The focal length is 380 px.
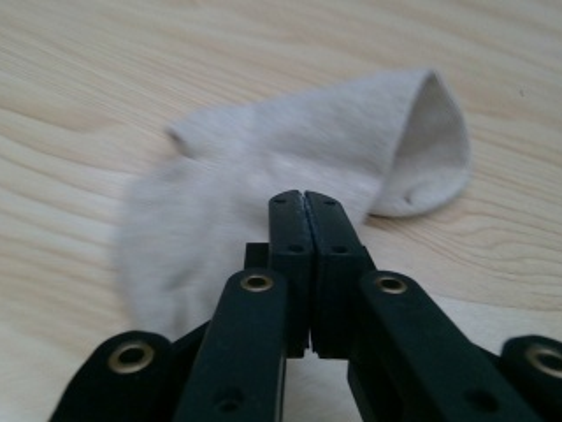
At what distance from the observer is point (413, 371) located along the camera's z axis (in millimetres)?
52

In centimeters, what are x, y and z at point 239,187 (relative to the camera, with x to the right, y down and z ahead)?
(-1.5, -0.8, 13.4)

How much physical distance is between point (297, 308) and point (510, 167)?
0.146 m

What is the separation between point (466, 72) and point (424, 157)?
0.081 meters

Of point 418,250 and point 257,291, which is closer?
point 257,291

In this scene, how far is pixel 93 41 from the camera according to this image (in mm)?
181

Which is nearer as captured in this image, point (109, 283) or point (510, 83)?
point (109, 283)

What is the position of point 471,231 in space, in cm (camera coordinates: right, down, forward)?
(7.6, 0.8, 15.4)

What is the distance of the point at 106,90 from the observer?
0.166 meters

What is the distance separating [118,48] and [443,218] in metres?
0.167

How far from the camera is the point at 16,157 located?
0.142 m

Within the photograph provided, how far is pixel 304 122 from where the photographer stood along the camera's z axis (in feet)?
0.479

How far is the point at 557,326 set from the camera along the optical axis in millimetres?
137

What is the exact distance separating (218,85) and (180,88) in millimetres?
18

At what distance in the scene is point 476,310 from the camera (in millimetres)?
136

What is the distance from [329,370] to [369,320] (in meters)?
0.060

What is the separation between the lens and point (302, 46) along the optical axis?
20.0cm

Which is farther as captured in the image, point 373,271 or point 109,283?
point 109,283

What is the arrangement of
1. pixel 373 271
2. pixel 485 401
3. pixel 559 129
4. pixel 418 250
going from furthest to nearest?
pixel 559 129 → pixel 418 250 → pixel 373 271 → pixel 485 401

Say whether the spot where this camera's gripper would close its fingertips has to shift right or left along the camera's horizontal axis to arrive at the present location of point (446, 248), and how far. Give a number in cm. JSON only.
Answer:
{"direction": "right", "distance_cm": 5.8}

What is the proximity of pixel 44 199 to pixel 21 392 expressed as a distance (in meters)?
0.064

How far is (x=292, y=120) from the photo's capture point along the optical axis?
148 mm

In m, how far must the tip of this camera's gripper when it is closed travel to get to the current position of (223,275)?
0.025

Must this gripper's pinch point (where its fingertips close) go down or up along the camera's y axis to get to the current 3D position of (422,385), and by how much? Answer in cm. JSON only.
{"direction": "down", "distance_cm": 1.6}

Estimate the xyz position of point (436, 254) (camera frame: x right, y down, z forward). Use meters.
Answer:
(0.059, 0.016, 0.146)

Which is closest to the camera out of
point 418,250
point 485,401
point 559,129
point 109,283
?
point 485,401

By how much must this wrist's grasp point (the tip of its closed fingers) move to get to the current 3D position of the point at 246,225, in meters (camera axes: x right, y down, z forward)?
(-0.017, -0.002, 0.011)
